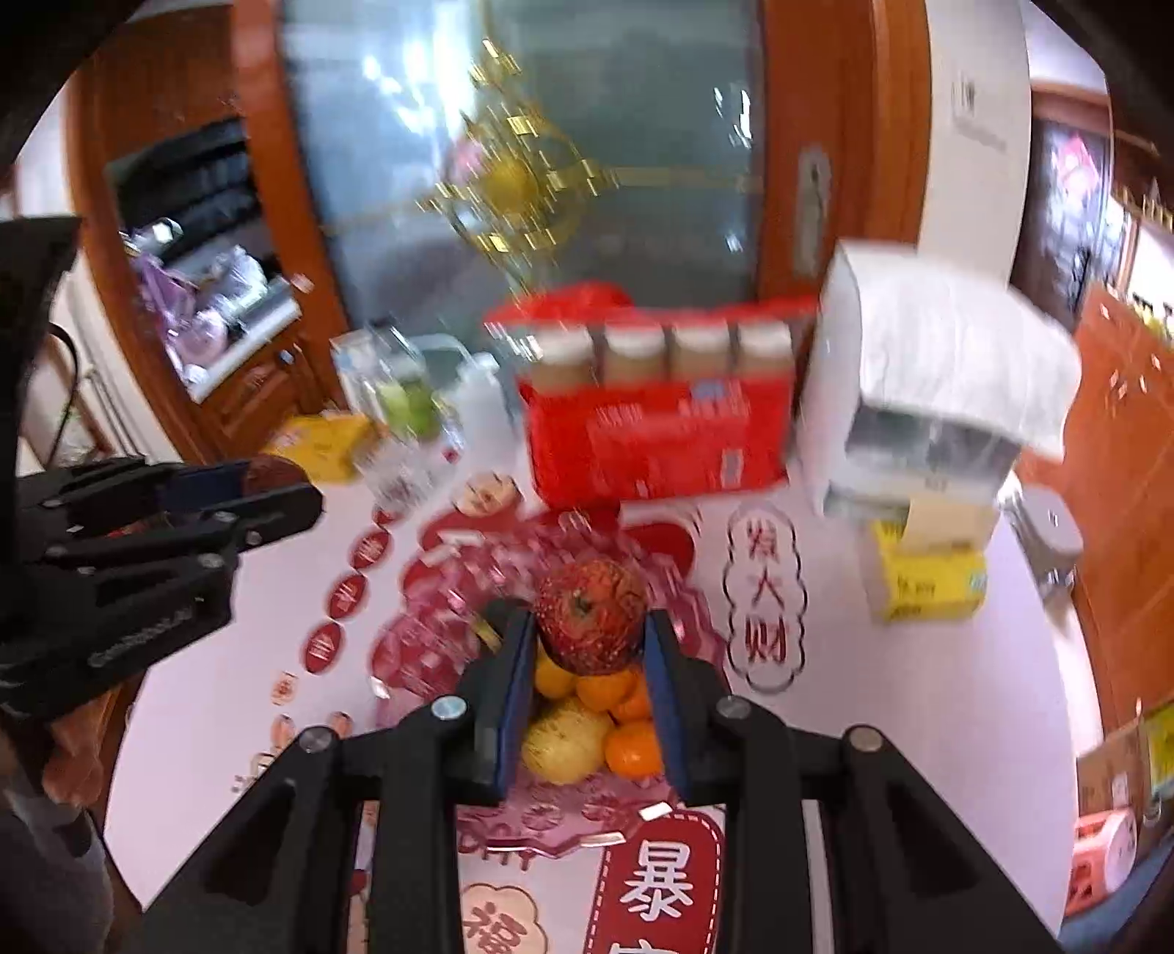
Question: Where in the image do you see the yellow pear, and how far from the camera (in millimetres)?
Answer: (566, 738), 277 millimeters

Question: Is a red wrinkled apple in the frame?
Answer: Yes

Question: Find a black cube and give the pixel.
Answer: This image doesn't seem to have a black cube in it.

